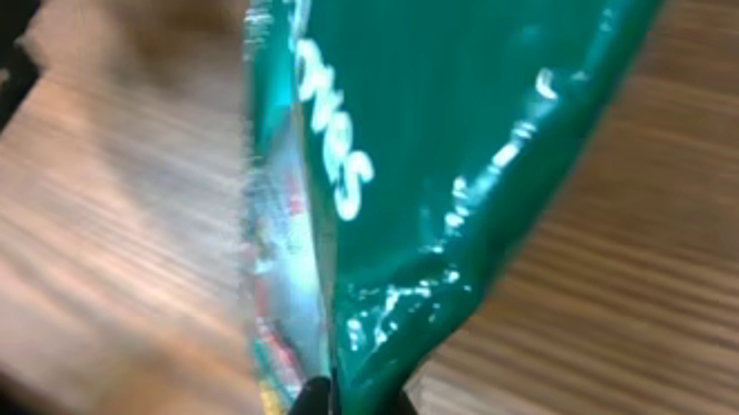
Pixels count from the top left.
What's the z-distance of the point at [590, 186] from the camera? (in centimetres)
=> Maybe 20.2 centimeters.
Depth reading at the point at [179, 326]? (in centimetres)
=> I'd say 33.2 centimeters.
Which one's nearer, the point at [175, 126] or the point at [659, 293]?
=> The point at [659, 293], by the look of it.
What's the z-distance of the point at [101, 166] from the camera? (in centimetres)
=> The camera is 31.7 centimeters from the point at [101, 166].
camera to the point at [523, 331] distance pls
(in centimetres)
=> It's 23.3 centimeters away.
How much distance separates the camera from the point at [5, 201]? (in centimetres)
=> Looks like 37.3 centimeters.
